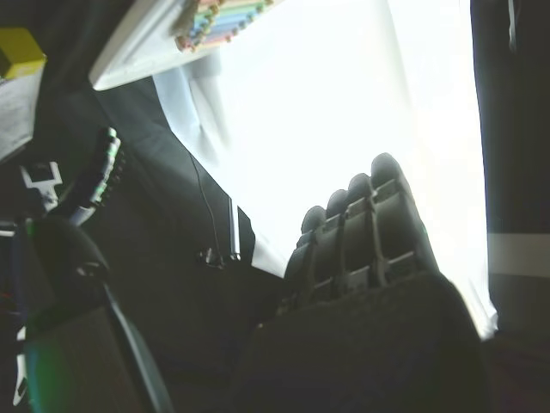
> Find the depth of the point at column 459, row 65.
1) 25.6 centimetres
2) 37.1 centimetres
2) 37.1 centimetres
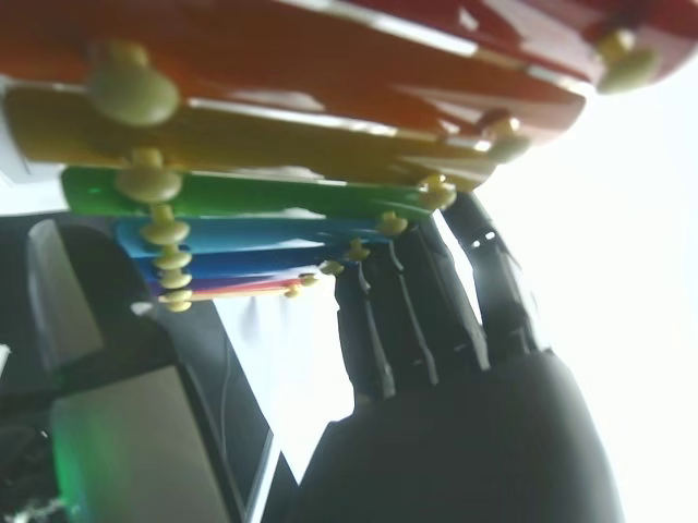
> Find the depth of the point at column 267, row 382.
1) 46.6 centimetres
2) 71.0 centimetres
1) 46.6 centimetres
